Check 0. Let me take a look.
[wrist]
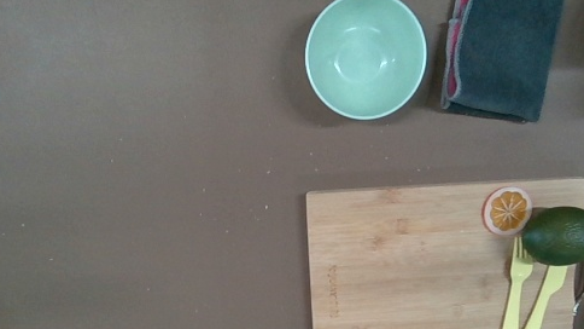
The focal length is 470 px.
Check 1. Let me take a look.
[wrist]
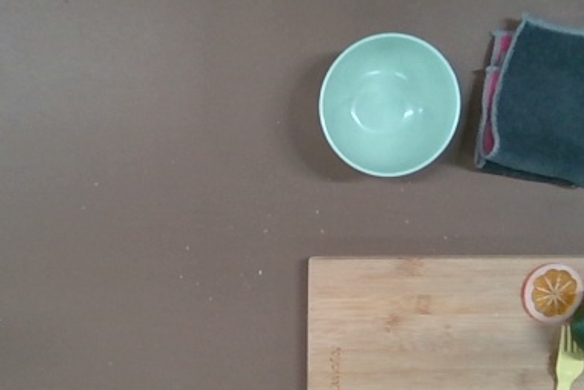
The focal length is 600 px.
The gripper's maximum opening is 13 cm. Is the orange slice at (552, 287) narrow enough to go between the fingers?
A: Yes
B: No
A
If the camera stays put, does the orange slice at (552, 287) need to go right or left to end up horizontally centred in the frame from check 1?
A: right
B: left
B
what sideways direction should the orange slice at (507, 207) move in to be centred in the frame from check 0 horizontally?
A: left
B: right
A
